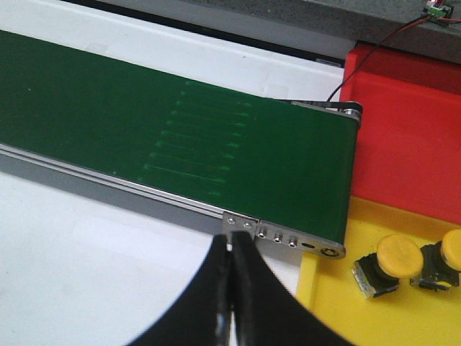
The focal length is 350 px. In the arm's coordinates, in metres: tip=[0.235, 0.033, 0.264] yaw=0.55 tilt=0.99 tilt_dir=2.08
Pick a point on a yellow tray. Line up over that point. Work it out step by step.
Yellow tray: pixel (412, 315)
Where the gripper would land: below the picture
Offset right in the picture ≈ 0.187 m
Offset up in the picture ≈ 0.044 m
Picture right, in the arm's axes = (cos(yaw), sin(yaw)) = (cos(0.55), sin(0.55)) = (0.853, 0.523)
Picture up, in the arm's axes = (-sin(yaw), cos(yaw)) = (-0.523, 0.853)
Move = offset right * picture right + offset up * picture up = 0.187 * (0.853, 0.523) + 0.044 * (-0.523, 0.853) = (0.136, 0.135) m
Target = tip + move = (0.235, 0.033) + (0.136, 0.135) = (0.371, 0.168) m
Distance to move = sqrt(0.136^2 + 0.135^2) = 0.192 m
Lined up before moving (within 0.02 m)? 0.192 >= 0.02, so no
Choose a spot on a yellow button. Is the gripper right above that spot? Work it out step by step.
Yellow button: pixel (399, 255)
Where the gripper would land: below the picture
Offset right in the picture ≈ 0.150 m
Offset up in the picture ≈ 0.075 m
Picture right, in the arm's axes = (cos(yaw), sin(yaw)) = (cos(0.55), sin(0.55)) = (0.853, 0.523)
Picture up, in the arm's axes = (-sin(yaw), cos(yaw)) = (-0.523, 0.853)
Move = offset right * picture right + offset up * picture up = 0.150 * (0.853, 0.523) + 0.075 * (-0.523, 0.853) = (0.089, 0.142) m
Target = tip + move = (0.235, 0.033) + (0.089, 0.142) = (0.324, 0.175) m
Distance to move = sqrt(0.089^2 + 0.142^2) = 0.168 m
Lined up (within 0.02 m)? 0.168 >= 0.02, so no
